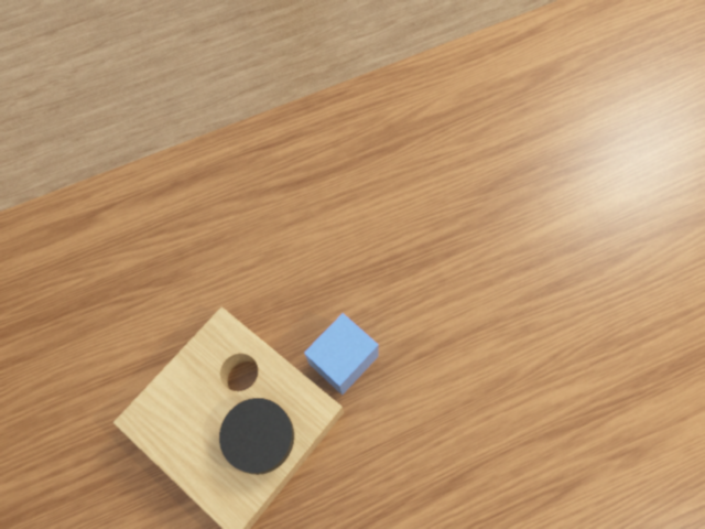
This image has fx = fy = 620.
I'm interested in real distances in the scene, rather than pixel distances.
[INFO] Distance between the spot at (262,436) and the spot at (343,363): 2.5 inches
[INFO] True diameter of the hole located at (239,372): 0.9 inches
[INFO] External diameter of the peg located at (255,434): 1.6 inches
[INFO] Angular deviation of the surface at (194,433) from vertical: 90 deg
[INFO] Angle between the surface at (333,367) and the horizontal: 1 deg
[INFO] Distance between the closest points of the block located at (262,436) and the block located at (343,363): 0.3 inches
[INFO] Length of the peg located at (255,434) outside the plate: 0.5 inches
